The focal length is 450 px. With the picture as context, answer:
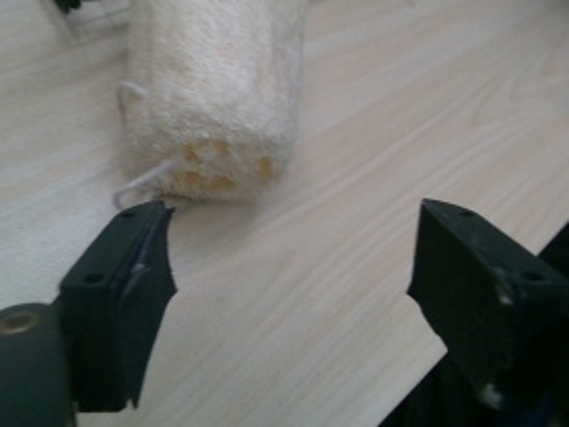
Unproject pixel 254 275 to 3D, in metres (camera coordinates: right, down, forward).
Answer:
(-0.012, 0.024, 0.175)

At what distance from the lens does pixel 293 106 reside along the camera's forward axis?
15.6cm

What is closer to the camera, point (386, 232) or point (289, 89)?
point (289, 89)

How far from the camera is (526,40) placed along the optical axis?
0.985ft

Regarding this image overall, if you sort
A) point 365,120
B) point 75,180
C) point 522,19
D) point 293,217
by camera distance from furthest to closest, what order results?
point 522,19 → point 365,120 → point 293,217 → point 75,180

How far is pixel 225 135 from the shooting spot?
0.437ft

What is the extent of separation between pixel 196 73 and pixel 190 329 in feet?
0.288

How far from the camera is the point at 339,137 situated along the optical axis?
0.700 ft

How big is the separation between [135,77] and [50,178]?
0.053 meters

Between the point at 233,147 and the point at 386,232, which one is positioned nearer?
the point at 233,147

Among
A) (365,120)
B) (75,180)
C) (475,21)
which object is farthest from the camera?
(475,21)

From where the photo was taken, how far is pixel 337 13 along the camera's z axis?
0.794 feet

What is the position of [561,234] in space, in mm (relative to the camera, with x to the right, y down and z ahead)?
(185, 14, 314)

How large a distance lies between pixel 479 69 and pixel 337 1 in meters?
0.095

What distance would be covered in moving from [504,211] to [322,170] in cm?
10.2

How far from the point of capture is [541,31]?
1.017 ft

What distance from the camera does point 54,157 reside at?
15.9 centimetres

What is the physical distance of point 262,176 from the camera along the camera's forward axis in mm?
151

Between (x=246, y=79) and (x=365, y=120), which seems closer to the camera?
(x=246, y=79)

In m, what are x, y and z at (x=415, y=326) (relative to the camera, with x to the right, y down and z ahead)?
(0.054, 0.048, 0.193)

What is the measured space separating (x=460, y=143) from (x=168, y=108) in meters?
0.171

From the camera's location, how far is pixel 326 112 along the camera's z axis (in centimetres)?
21.6

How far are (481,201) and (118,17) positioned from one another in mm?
195
